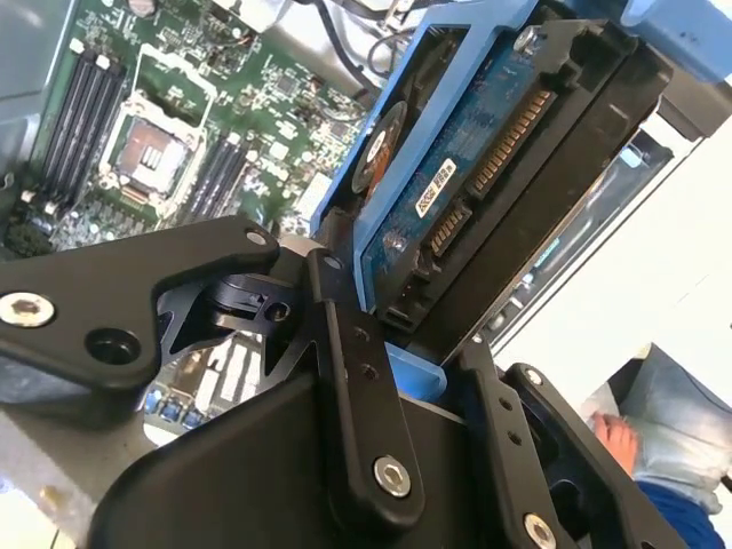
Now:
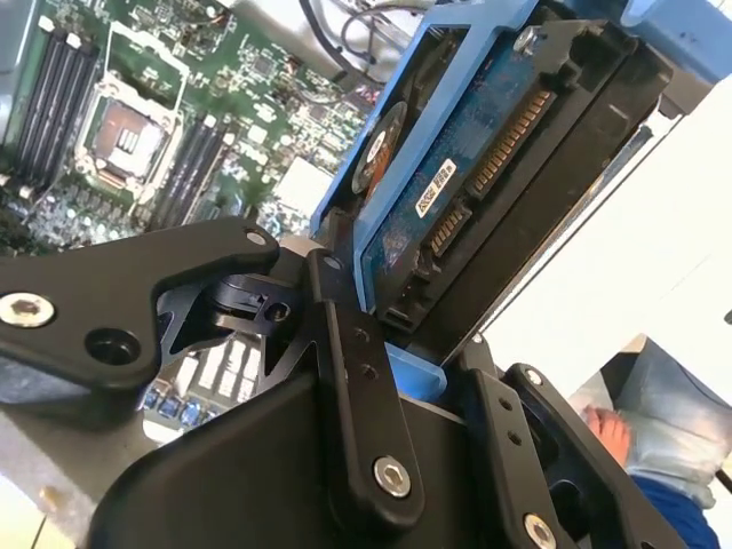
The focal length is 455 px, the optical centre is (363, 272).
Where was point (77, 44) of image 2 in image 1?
[106, 64]
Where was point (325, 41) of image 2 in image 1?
[346, 60]
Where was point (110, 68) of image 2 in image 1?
[137, 87]
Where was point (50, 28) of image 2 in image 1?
[81, 50]
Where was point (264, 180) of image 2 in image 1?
[285, 195]
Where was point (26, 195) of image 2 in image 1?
[51, 210]
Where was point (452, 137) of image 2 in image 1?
moved
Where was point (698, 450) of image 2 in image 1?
[704, 456]
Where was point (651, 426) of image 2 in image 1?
[656, 431]
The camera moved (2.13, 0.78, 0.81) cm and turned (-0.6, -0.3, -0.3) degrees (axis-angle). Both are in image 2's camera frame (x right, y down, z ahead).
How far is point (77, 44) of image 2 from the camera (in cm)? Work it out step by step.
Same point in image 1: (106, 64)
Lens distortion: small
With the camera's turn undone = (106, 64) rotated by (0.6, 0.3, 0.3) degrees = (109, 57)
Shift in x = 109 − 77 = 32 px
Pixels from centre = 109 − 363 = -254 px
Depth = (focal length × move right − pixels from centre × move ahead) / shift = (455 × 2.13 − (-254) × 0.81) / 32 = (969.15 − (-205.74)) / 32 = 1174.89 / 32 = 36.7 cm
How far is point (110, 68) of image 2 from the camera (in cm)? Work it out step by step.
Same point in image 1: (137, 87)
Lens distortion: small
With the camera's turn undone = (137, 87) rotated by (0.6, 0.3, 0.3) degrees = (140, 81)
Shift in x = 140 − 110 = 30 px
Pixels from centre = 140 − 363 = -223 px
Depth = (focal length × move right − pixels from centre × move ahead) / shift = (455 × 2.13 − (-223) × 0.81) / 30 = (969.15 − (-180.63)) / 30 = 1149.78 / 30 = 38.3 cm
